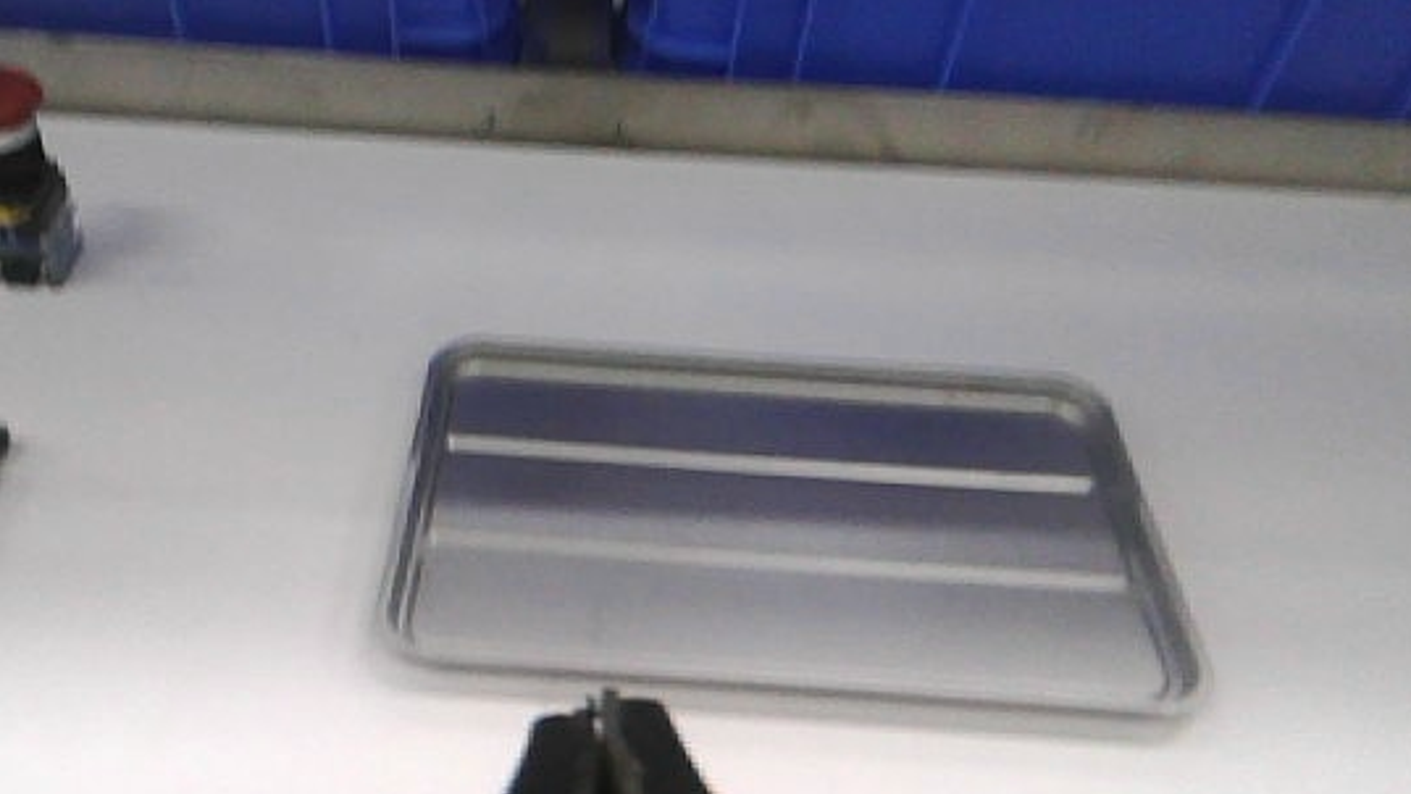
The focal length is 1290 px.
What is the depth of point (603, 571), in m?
0.391
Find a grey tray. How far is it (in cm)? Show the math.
Pixel: (629, 519)
Endpoints: (405, 503), (1161, 551)
Size in pixels = √((1161 − 405)² + (551 − 503)²) = 758 px
True size ≈ 23.5 cm
Distance = focal length × true size ÷ size in pixels = 1290 × 23.5 ÷ 758 = 40.0 cm
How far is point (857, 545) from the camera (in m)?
0.405
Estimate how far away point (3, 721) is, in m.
0.346
